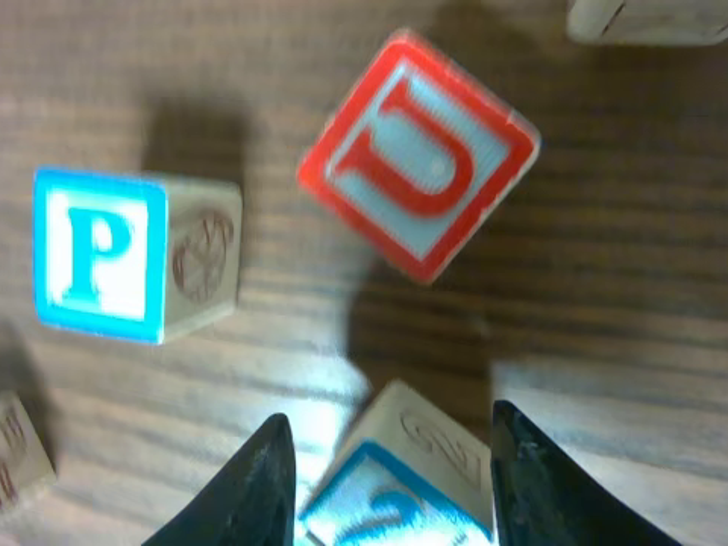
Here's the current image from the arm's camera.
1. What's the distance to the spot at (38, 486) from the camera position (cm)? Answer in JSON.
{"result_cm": 14.1}
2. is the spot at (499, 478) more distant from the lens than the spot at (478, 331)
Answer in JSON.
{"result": false}
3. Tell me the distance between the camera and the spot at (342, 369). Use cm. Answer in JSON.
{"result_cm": 12.0}
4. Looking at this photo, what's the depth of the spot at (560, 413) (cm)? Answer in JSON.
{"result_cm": 10.9}
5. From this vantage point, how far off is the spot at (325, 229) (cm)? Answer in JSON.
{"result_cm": 11.6}
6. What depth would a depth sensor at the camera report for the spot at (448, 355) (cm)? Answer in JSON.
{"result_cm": 11.3}
